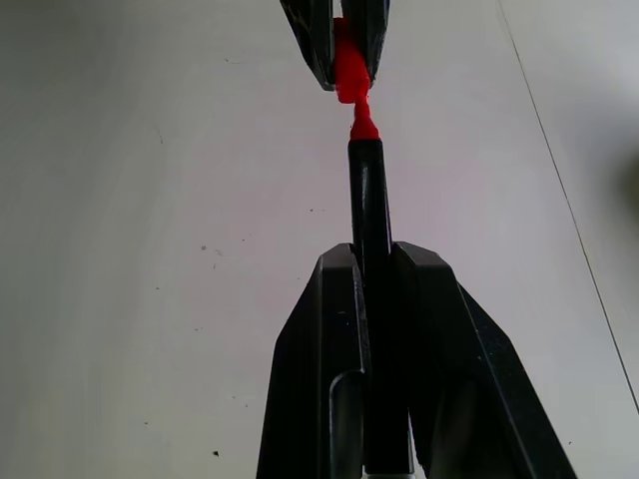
The point at (496, 330) appears at a camera distance of 6.5 cm.
From the viewpoint of this photo, the marker at (367, 190) is 9.6 cm away.
The distance from the camera to the point at (599, 355) is 24.0 cm.
